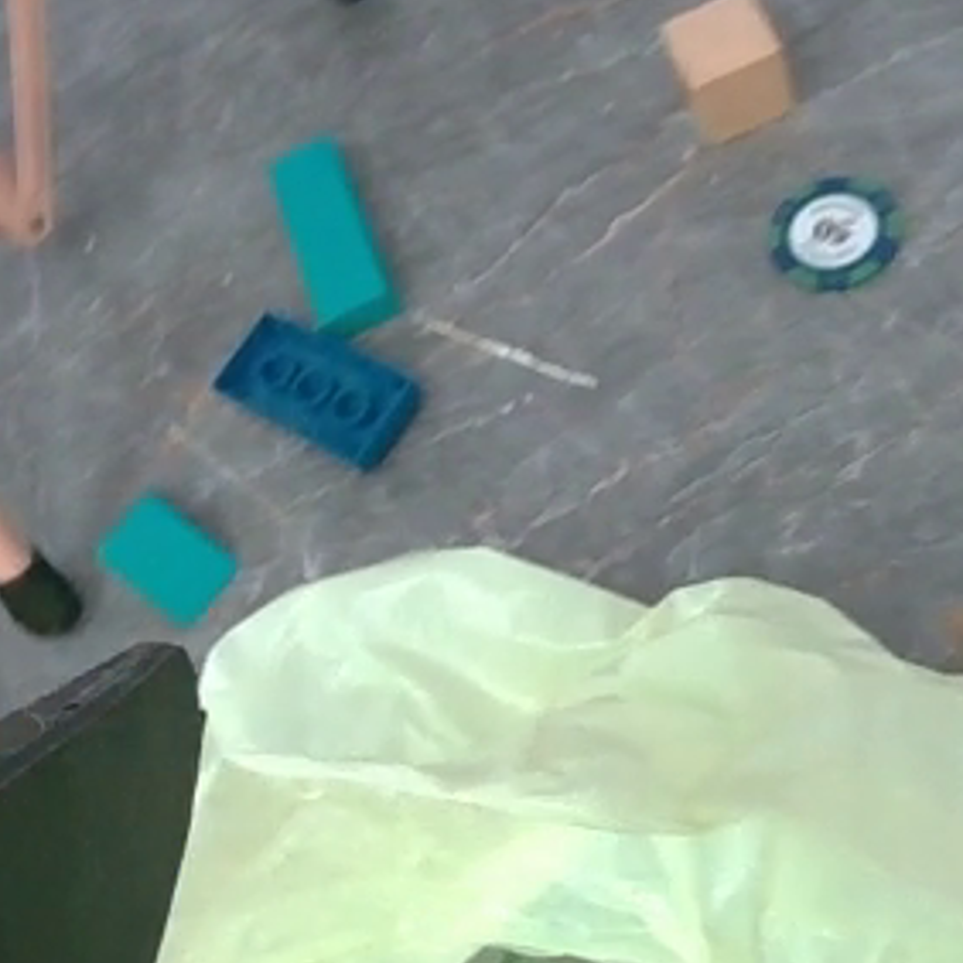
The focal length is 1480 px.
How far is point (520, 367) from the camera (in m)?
0.457
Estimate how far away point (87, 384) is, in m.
0.498
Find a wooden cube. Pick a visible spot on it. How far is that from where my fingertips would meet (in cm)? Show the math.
Where the fingertips would meet: pixel (626, 674), depth ~ 14.9 cm
Wooden cube: pixel (732, 63), depth ~ 44.8 cm
Forward = object depth - fingertip depth = 44.8 - 14.9 = 29.9 cm
Right of the fingertips ~ 3.0 cm
Down from the fingertips ~ -15.1 cm
Straight-line distance = sqrt(forward**2 + right**2 + down**2) = sqrt(29.9**2 + 3.0**2 + (-15.1)**2) = 33.6 cm
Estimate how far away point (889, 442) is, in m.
0.414
